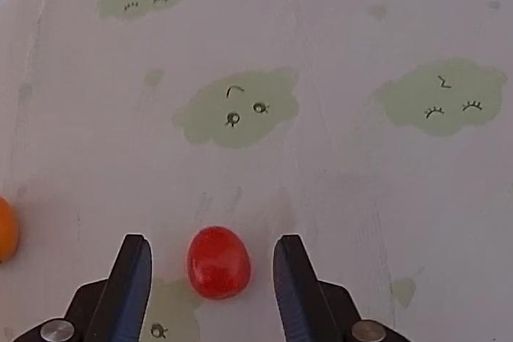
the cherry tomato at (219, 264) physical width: 0.026 m
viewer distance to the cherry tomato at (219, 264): 0.171 m
